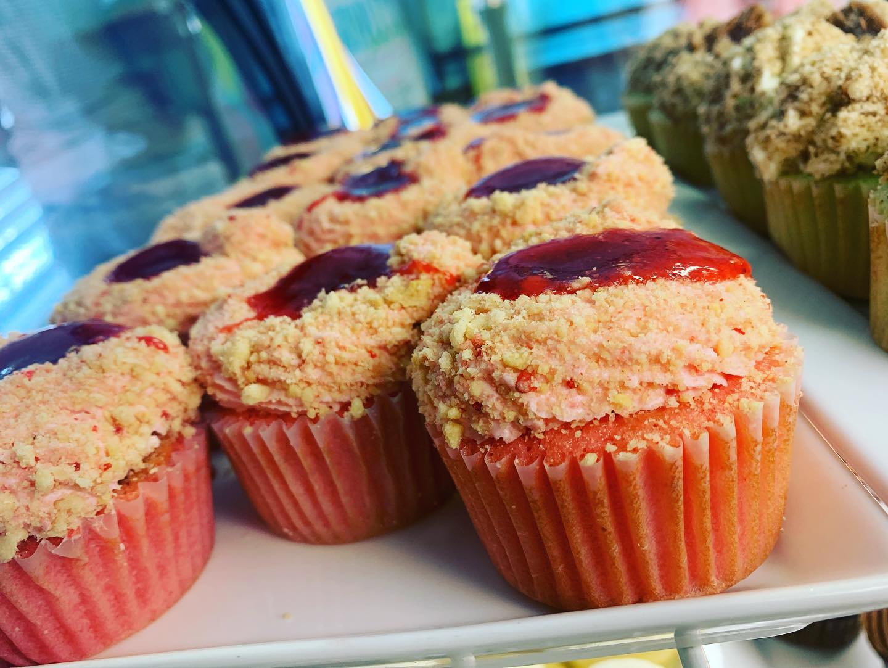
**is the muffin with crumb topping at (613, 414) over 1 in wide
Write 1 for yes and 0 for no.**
1

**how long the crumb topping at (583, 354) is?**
2.6 in

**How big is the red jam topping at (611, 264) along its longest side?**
2.0 in

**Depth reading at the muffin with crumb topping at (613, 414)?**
6.4 in

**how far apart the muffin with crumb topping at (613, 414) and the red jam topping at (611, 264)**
1.2 in

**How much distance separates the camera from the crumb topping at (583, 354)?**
6.4 in

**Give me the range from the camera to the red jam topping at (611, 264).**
7.0 in

